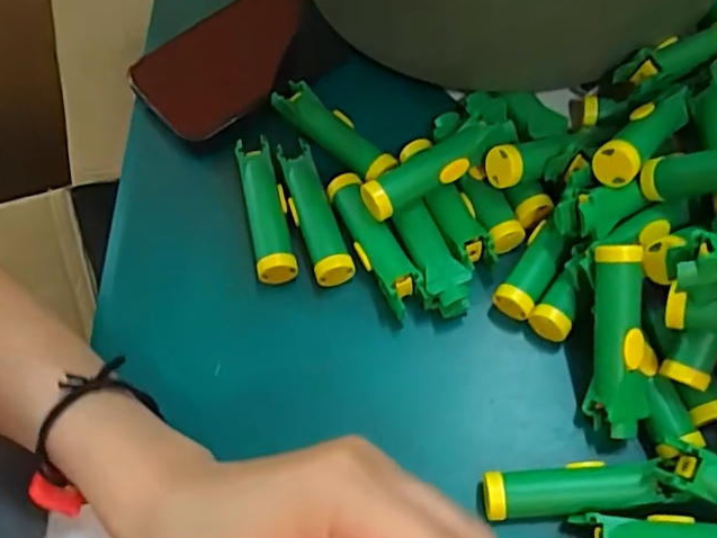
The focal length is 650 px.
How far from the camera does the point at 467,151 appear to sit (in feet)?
1.038

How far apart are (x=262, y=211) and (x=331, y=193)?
0.120 feet

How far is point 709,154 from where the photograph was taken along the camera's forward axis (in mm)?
271

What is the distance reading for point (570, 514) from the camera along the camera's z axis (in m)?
0.256

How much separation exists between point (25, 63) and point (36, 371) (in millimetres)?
818

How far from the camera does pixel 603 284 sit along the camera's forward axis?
27.1cm

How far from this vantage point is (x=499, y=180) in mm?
308

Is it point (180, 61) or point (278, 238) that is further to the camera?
point (180, 61)

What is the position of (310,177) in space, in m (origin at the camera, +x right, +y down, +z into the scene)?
(-0.025, -0.047, 0.340)

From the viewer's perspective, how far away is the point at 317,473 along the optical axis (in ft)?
0.642

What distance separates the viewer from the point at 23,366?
0.266 meters

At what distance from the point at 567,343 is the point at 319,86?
0.206 metres

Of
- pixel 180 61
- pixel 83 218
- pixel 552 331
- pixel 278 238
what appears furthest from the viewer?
pixel 83 218

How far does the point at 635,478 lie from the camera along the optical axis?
25.5 cm

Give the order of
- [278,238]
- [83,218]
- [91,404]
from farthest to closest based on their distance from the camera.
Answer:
[83,218] > [278,238] > [91,404]

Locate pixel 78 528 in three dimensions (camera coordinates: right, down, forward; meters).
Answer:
(-0.119, 0.111, 0.276)

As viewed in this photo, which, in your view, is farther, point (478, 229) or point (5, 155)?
point (5, 155)

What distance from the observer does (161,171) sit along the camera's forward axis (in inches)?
14.91

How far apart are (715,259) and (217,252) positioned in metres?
0.234

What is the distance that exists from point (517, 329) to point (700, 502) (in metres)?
0.108

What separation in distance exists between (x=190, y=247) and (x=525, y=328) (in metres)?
0.182

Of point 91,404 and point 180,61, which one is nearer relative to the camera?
point 91,404

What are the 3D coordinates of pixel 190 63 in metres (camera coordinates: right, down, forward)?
(-0.108, -0.133, 0.435)
